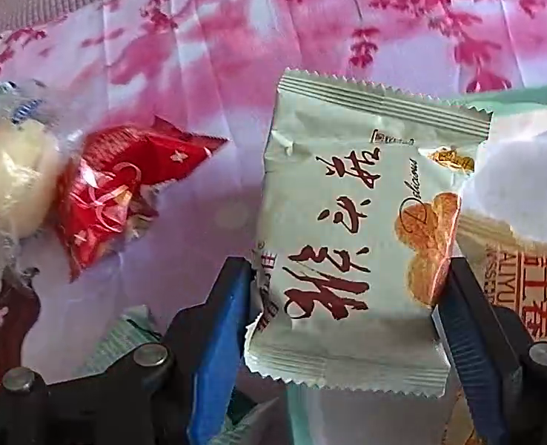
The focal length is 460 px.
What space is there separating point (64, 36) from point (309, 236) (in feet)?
0.87

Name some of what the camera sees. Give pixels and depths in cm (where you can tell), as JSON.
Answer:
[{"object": "clear-wrapped pastry", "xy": [11, 177]}, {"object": "pale green snack packet", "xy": [363, 236], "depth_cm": 11.1}, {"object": "red wrapper", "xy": [115, 192], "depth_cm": 17.3}, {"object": "orange-and-white wrapper", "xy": [530, 288], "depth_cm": 12.1}, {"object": "mint packet", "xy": [211, 444]}]

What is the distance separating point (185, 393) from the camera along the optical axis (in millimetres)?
78

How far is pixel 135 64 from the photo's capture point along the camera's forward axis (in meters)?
0.25

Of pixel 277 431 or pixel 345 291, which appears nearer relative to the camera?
pixel 345 291

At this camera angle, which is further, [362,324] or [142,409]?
[362,324]

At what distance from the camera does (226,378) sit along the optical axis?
9.4 centimetres

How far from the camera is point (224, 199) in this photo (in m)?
0.20

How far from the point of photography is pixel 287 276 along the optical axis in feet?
0.36

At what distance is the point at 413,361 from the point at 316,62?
174 mm

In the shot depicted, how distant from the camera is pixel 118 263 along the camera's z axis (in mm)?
196

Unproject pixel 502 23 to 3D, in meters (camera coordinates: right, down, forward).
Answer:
(0.136, -0.117, 0.228)

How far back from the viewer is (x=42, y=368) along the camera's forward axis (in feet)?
0.58

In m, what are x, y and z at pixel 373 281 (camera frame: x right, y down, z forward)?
(0.024, 0.014, 0.107)

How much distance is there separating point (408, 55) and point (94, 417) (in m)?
0.22

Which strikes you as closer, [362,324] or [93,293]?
[362,324]

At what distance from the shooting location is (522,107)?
0.570 ft
